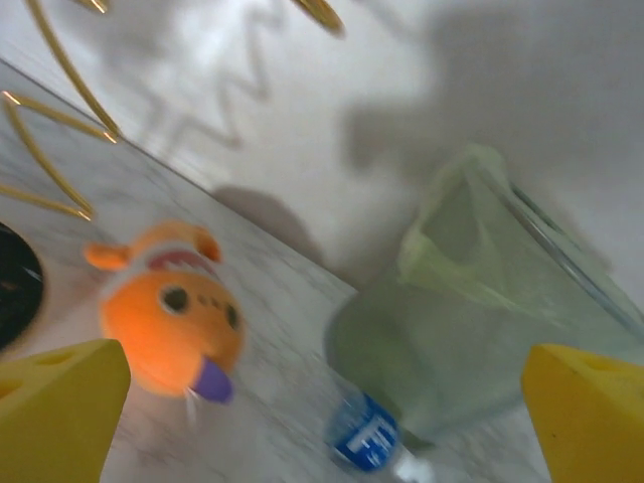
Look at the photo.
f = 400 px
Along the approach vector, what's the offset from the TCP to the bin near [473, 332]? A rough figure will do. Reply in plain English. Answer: About 21 cm, forward only.
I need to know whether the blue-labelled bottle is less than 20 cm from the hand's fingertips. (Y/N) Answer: N
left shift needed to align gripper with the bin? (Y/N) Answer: N
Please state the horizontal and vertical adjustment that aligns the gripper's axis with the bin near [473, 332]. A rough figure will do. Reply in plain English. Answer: It's 14 cm to the right and 18 cm down in the gripper's frame.
